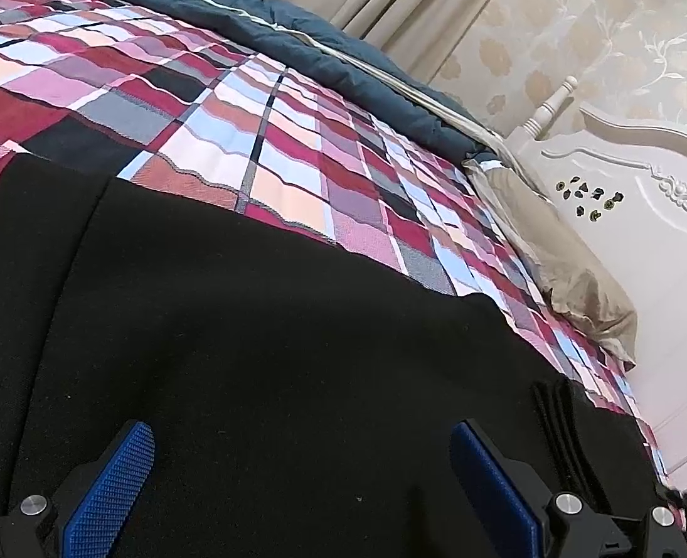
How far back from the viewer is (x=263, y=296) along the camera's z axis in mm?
147

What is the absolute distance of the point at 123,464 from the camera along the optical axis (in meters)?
0.072

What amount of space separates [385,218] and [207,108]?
7.70 inches

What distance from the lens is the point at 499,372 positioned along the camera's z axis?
242mm

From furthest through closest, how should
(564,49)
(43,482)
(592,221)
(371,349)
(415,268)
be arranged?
(564,49), (592,221), (415,268), (371,349), (43,482)

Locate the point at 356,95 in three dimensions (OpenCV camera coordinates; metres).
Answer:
(0.038, -0.410, 0.792)

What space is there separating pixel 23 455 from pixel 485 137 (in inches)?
42.97

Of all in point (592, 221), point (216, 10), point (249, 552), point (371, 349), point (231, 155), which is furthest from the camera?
point (592, 221)

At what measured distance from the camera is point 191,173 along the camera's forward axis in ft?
0.714

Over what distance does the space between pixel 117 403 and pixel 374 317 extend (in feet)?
0.407

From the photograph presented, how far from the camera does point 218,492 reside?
9.2cm

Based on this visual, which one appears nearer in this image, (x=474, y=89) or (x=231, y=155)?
(x=231, y=155)

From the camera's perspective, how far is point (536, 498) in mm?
68

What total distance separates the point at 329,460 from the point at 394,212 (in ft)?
1.019

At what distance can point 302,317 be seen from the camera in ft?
0.501

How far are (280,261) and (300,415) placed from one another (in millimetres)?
70

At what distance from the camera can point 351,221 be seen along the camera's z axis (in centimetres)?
31.2

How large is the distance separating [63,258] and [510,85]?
5.876ft

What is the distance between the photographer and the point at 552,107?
132.4 centimetres

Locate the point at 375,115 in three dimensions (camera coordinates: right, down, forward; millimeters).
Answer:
(80, -378, 834)

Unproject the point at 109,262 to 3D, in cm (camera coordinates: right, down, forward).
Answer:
(-7.9, -0.7, 11.3)

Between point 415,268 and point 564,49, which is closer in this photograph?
point 415,268
